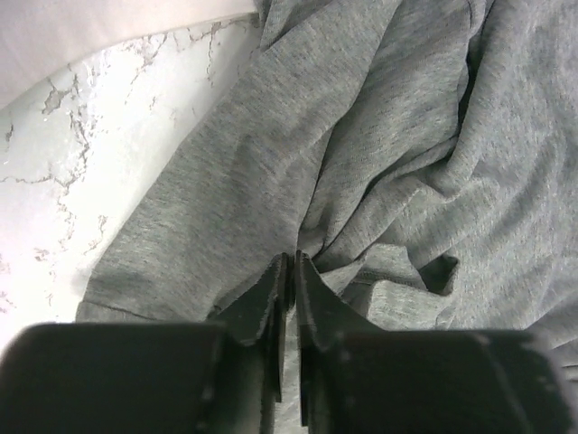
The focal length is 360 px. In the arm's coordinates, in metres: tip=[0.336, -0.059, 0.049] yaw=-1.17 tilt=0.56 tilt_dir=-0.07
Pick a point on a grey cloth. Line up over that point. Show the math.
Grey cloth: at (394, 140)
Going straight down, the gripper lands at: (290, 262)
Error right in the picture ≈ 0.053 m
Error up in the picture ≈ 0.046 m
Picture right, in the arm's axes = (cos(yaw), sin(yaw)) = (cos(-1.17), sin(-1.17)) = (0.390, -0.921)
Picture up, in the arm's axes = (-sin(yaw), cos(yaw)) = (0.921, 0.390)
Move = error right × picture right + error up × picture up = 0.053 × (0.390, -0.921) + 0.046 × (0.921, 0.390) = (0.063, -0.031) m
Goal = tip + move = (0.336, -0.059) + (0.063, -0.031) = (0.399, -0.090) m
Distance to move = √(0.063² + (-0.031)²) = 0.070 m
Lined up before the move (within 0.02 m)? 0.070 ≥ 0.02, so no
